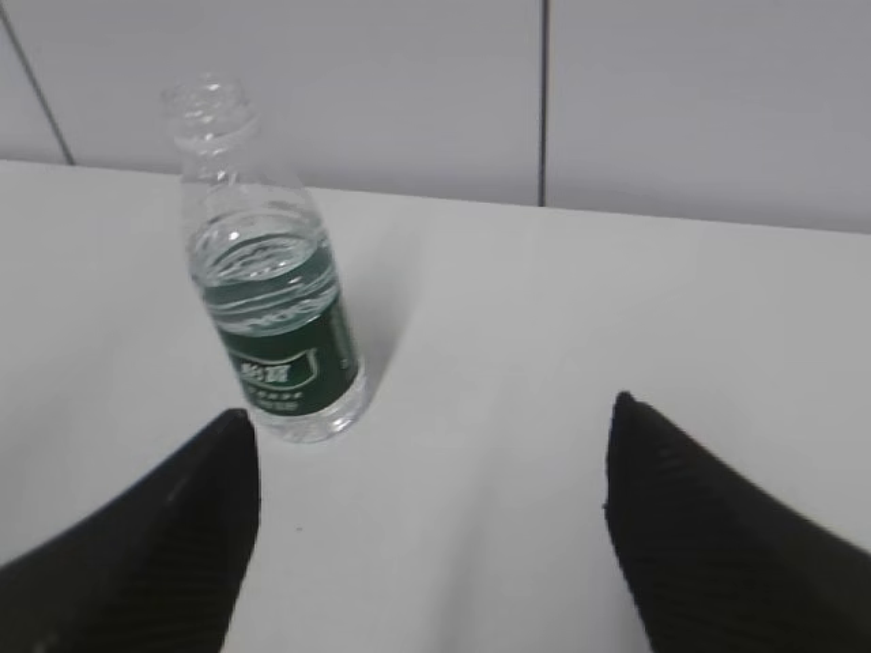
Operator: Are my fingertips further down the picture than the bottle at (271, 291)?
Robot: yes
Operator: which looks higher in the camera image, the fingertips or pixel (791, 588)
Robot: the fingertips
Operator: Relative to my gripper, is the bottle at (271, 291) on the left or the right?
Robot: left
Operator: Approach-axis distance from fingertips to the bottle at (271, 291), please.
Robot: 14.7 centimeters
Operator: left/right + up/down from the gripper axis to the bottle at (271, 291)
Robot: left: 6.1 centimeters; down: 3.4 centimeters
